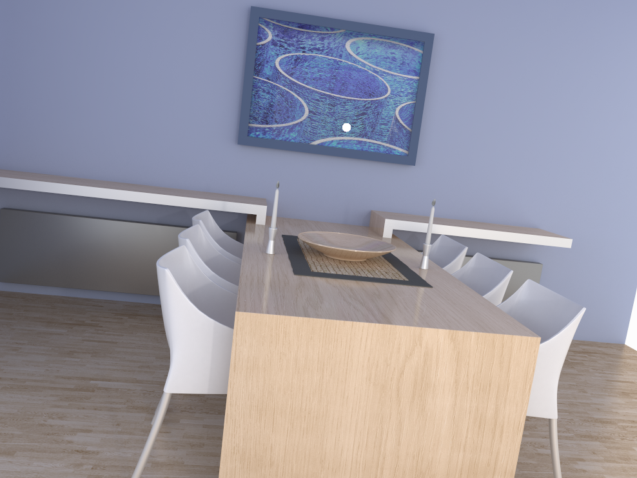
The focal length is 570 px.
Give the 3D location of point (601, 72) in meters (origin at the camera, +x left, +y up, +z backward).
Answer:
(-2.05, 1.21, -4.15)

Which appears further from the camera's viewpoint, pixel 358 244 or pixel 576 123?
pixel 576 123

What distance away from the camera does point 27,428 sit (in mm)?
2284

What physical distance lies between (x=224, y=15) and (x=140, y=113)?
862 millimetres

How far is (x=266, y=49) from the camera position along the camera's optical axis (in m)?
3.81

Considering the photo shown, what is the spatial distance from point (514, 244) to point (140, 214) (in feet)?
9.00

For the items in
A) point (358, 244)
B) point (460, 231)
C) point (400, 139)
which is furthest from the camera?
point (400, 139)

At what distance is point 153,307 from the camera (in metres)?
4.01

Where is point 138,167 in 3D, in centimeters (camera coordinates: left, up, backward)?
(124, 49, -392)

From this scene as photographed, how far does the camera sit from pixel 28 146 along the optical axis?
3820mm

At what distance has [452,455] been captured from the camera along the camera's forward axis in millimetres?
1925

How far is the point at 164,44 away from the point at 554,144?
2.85 metres

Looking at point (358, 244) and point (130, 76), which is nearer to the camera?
point (358, 244)

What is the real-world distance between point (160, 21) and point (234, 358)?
9.17 feet

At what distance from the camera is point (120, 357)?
3.09m

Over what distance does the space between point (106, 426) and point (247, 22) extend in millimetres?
2697

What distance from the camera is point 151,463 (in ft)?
7.07

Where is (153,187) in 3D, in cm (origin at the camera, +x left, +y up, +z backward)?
(112, 35, -386)

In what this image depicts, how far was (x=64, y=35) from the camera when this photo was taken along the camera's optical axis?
12.2 feet

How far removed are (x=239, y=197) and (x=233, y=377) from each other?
2.26 m

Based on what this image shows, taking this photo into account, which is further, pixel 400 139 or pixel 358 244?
pixel 400 139

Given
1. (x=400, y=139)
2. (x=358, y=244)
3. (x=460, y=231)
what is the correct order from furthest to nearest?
(x=400, y=139)
(x=460, y=231)
(x=358, y=244)

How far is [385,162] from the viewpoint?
4.02m
